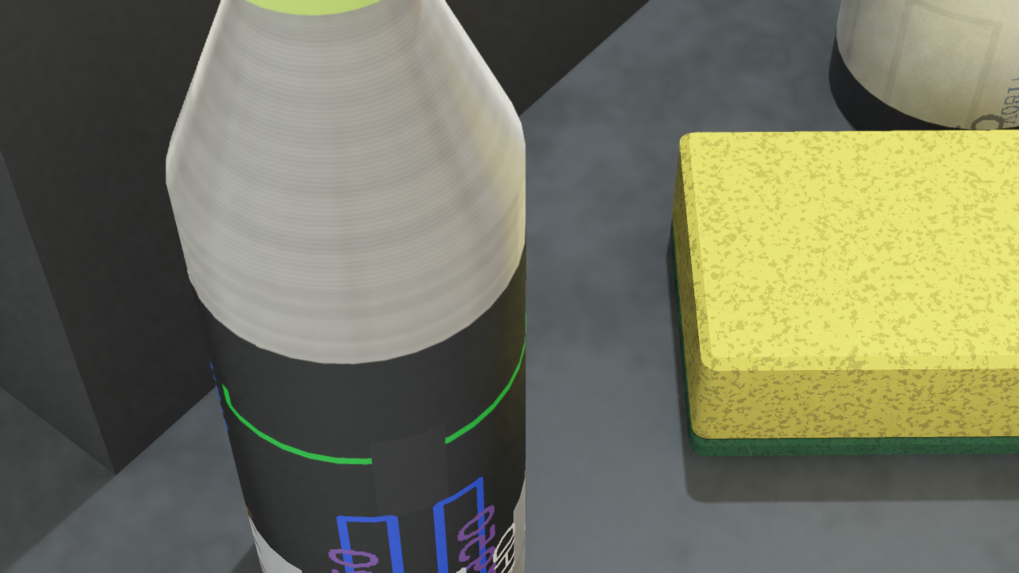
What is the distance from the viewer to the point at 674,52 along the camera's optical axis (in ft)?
1.470

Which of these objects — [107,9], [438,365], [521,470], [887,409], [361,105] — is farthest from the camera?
[887,409]

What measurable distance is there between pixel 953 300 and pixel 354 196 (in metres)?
0.167

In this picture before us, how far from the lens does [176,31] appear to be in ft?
0.995

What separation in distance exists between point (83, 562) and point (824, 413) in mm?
162

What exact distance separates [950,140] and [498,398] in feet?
0.505

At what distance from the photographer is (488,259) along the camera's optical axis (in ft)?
0.807

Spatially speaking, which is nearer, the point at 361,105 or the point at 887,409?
the point at 361,105

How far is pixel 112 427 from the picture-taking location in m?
0.351

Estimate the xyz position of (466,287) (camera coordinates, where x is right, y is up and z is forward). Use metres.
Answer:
(-0.006, 0.000, 0.246)

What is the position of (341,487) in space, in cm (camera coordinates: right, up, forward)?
(-2.9, -3.4, 27.5)

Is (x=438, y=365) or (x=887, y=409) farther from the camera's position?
(x=887, y=409)

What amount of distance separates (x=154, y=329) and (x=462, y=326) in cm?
11.6

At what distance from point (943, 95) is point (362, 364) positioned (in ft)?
0.684

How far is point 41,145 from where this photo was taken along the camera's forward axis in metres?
0.289

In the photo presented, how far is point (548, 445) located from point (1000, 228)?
0.111 m

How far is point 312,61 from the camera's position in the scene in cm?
21.9

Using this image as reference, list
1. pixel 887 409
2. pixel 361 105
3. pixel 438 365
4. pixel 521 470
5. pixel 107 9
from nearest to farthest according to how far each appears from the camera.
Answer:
pixel 361 105 < pixel 438 365 < pixel 107 9 < pixel 521 470 < pixel 887 409

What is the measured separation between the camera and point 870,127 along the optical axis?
16.65 inches

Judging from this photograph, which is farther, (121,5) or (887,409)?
(887,409)

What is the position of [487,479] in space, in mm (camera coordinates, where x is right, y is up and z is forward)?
(-4, -35, 291)

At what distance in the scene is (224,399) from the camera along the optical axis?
278mm

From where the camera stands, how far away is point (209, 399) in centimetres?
37.4
